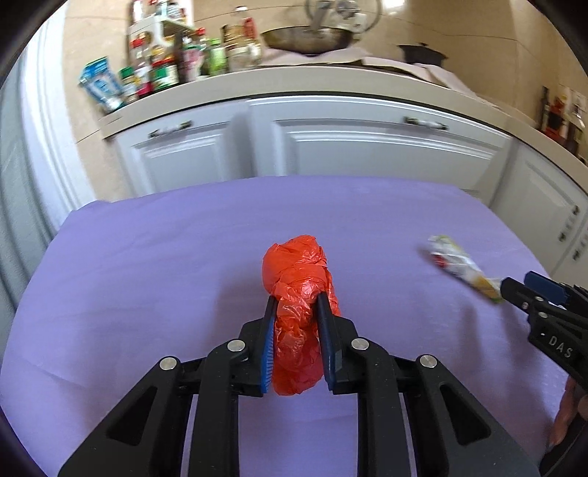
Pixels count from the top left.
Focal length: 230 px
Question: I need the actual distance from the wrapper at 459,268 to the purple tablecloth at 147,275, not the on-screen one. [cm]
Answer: 29.8 centimeters

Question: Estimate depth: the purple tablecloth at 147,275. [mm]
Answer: 185 millimeters

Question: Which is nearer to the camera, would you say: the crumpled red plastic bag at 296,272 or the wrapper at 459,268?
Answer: the crumpled red plastic bag

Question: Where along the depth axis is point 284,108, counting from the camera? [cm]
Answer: 38.9 centimeters

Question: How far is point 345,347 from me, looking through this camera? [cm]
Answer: 7.9 centimeters

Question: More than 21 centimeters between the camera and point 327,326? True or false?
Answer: false

